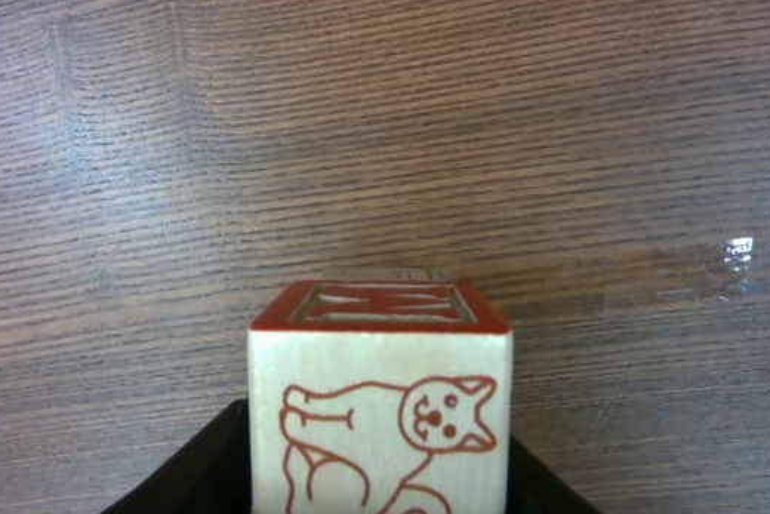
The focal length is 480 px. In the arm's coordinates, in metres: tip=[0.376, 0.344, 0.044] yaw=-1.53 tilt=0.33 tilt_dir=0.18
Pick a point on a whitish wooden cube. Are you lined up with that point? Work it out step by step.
Whitish wooden cube: at (382, 354)
Going straight down, the gripper lands at: (365, 341)
Error right in the image ~ 0.005 m
Error up in the image ~ 0.027 m (as if seen from straight overhead; perspective puts the point's pixel below the landing spot)
Image right, in the arm's axes = (cos(yaw), sin(yaw)) = (cos(-1.53), sin(-1.53)) = (0.041, -0.999)
Image up, in the arm's axes = (-sin(yaw), cos(yaw)) = (0.999, 0.041)
Move = error right * image right + error up * image up = 0.005 * (0.041, -0.999) + 0.027 * (0.999, 0.041) = (0.027, -0.004) m
Target = tip + move = (0.376, 0.344) + (0.027, -0.004) = (0.403, 0.340) m
Distance to move = sqrt(0.027**2 + (-0.004)**2) = 0.027 m
Lined up (within 0.02 m)? 0.027 >= 0.02, so no
